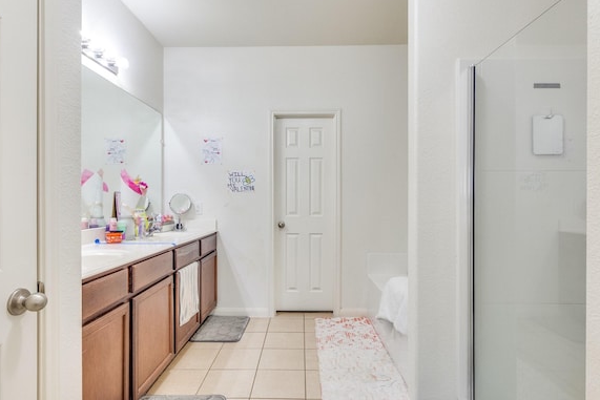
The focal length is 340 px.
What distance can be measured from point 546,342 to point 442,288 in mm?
451

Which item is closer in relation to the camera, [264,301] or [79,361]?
[79,361]

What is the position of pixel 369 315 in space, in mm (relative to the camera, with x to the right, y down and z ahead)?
(656, 1100, 3213)

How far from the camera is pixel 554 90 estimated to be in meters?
1.36

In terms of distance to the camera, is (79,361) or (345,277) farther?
(345,277)

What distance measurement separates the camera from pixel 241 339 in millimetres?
2750

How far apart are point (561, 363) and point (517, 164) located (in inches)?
31.9

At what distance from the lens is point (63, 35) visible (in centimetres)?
94

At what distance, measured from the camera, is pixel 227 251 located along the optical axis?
3325 mm

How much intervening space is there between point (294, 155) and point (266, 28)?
1.18 metres

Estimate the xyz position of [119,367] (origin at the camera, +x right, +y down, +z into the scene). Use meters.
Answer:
(-0.87, 0.81, 1.58)

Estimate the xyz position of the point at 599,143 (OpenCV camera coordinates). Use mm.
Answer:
(583, -110, 679)

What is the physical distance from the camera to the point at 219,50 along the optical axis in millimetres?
3322

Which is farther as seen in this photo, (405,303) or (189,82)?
(189,82)

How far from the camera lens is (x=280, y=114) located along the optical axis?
3.33 meters

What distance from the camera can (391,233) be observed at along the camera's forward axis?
3.33 metres

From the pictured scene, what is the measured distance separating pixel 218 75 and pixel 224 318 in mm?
2386

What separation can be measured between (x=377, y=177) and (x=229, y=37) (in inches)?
76.0

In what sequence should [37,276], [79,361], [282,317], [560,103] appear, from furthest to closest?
[282,317] → [560,103] → [79,361] → [37,276]

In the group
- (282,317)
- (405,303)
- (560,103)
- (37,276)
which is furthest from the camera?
(282,317)

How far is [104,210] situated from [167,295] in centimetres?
80

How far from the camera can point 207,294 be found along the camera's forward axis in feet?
9.84

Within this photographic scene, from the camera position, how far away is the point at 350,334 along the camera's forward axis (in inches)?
112
